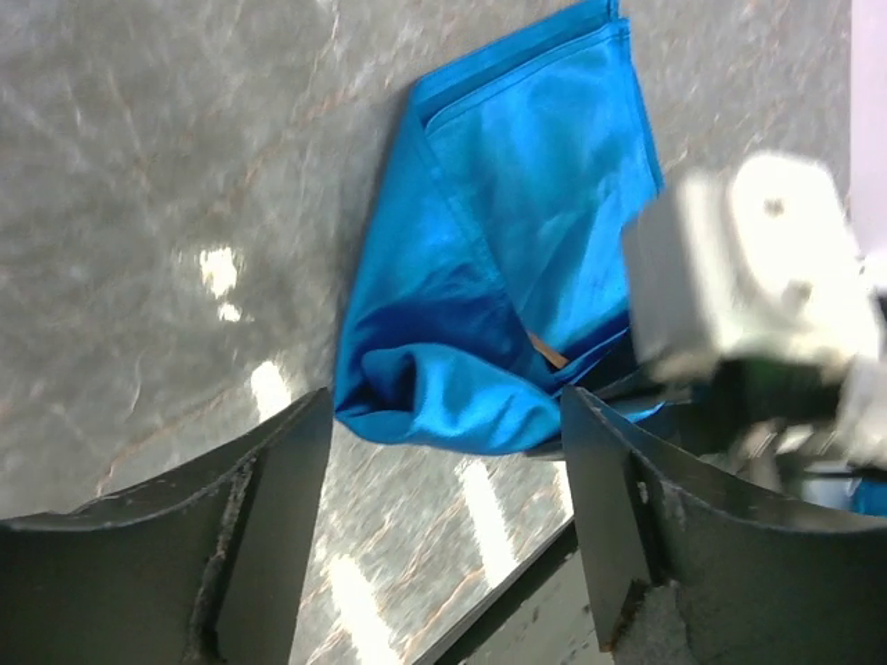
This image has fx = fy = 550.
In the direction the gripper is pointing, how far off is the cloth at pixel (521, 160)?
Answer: Around 15.2 cm forward.
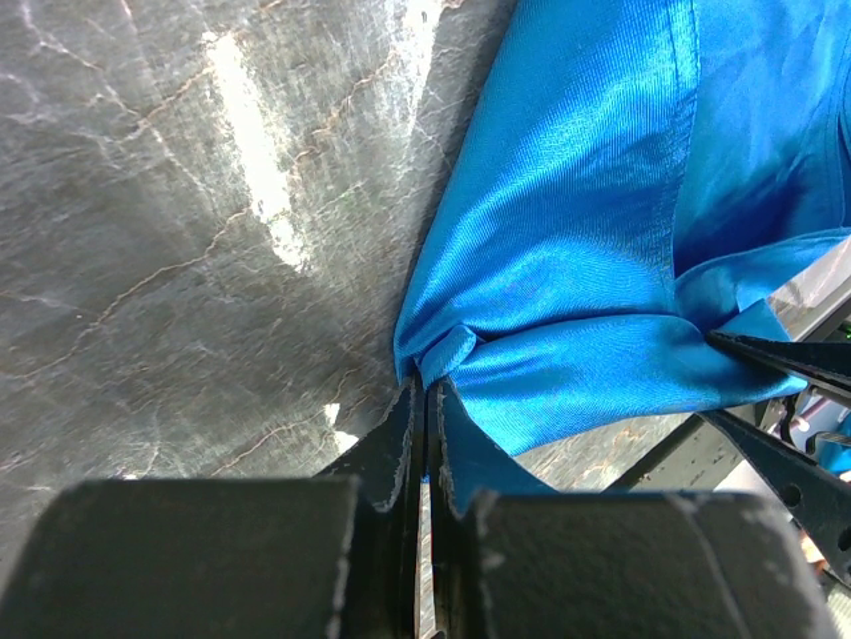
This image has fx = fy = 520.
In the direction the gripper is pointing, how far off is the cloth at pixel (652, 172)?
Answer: Around 6.2 cm forward.
